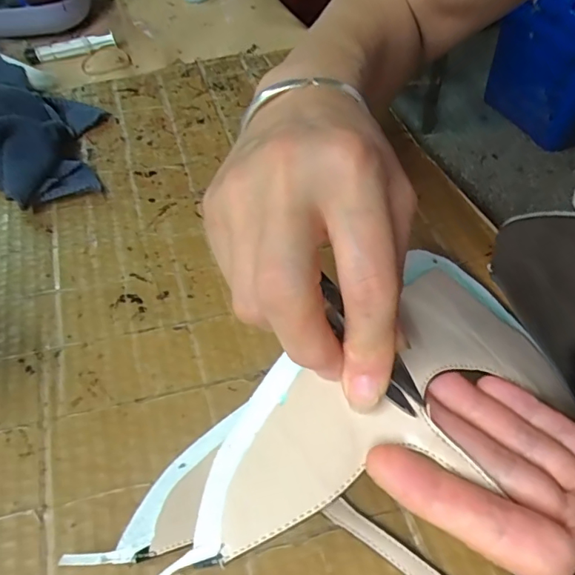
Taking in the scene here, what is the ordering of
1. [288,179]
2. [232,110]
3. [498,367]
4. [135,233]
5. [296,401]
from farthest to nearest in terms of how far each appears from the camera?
1. [232,110]
2. [135,233]
3. [498,367]
4. [296,401]
5. [288,179]

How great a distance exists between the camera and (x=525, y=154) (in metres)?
1.734

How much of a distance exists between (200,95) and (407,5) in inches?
7.13

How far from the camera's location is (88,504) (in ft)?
0.719

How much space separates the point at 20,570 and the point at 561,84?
6.203 feet

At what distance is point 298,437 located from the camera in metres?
0.175

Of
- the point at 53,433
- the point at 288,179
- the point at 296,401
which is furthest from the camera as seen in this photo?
the point at 53,433

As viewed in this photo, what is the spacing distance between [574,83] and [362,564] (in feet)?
5.910

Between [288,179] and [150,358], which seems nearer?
[288,179]

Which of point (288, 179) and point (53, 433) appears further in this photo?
point (53, 433)

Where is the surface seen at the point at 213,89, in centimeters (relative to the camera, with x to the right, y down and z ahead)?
(-6.3, -16.8, 42.3)

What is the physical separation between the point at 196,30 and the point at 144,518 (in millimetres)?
474

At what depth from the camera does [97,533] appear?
212mm

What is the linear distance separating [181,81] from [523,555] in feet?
1.363

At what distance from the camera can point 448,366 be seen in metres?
0.190

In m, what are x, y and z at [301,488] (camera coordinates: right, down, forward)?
(0.005, 0.067, 0.167)

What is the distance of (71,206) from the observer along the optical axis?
0.334m

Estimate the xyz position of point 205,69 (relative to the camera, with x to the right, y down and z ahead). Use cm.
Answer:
(-7.3, -19.5, 44.4)

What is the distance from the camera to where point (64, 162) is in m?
0.346

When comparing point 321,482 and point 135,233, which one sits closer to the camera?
point 321,482

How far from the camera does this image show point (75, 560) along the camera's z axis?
198mm

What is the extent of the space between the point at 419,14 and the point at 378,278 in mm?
251

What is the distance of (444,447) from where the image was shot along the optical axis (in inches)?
6.67
